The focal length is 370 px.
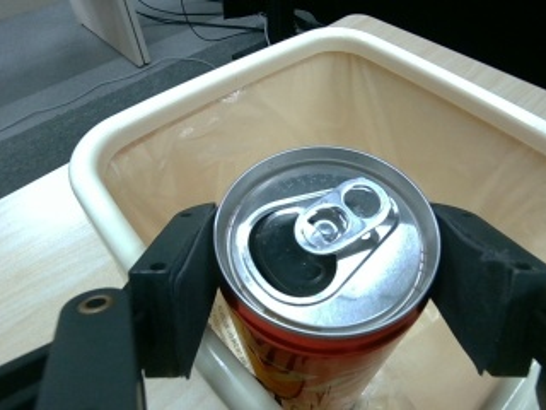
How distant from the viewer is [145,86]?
1489 millimetres

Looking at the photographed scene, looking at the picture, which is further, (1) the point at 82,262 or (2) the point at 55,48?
(2) the point at 55,48

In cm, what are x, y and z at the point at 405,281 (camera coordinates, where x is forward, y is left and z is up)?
(8.2, -3.0, -1.7)

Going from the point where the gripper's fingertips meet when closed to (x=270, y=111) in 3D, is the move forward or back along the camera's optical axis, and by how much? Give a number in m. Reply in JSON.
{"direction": "forward", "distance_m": 0.082}

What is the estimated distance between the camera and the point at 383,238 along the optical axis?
0.288 feet

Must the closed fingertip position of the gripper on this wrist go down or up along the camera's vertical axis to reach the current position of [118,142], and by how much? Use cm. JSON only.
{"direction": "up", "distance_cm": 3.1}

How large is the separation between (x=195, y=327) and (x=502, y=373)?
0.064 meters

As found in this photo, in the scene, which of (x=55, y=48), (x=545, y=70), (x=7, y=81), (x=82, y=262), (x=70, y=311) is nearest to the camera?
(x=70, y=311)

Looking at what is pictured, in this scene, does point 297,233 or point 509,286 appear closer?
point 509,286

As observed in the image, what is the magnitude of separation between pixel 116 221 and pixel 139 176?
0.164 ft

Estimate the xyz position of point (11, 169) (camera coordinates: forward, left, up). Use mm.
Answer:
(1230, 839, 112)

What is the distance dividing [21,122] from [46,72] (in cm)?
31.1

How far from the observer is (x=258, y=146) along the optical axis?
202 millimetres

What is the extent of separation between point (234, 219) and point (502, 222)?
14.8 cm

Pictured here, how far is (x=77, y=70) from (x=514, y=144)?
175.6cm

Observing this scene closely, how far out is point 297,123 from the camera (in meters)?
0.211

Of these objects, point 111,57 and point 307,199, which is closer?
point 307,199

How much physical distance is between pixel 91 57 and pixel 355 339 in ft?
6.091

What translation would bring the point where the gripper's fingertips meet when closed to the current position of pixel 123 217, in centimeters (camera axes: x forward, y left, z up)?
(0.3, 6.1, 0.4)

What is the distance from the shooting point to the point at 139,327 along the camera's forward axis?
7.0 centimetres

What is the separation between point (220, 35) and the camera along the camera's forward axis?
5.609 ft

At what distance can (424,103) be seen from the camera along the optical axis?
176 millimetres

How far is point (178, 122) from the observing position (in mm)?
160

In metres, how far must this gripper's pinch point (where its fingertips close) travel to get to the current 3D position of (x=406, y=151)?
0.111

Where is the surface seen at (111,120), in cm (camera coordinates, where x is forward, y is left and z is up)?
(14.2, 6.0, 3.2)

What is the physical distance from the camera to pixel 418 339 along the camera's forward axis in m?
0.228

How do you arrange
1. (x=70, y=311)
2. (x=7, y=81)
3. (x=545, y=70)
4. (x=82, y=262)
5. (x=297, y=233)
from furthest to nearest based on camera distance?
(x=7, y=81) > (x=545, y=70) > (x=82, y=262) > (x=297, y=233) > (x=70, y=311)
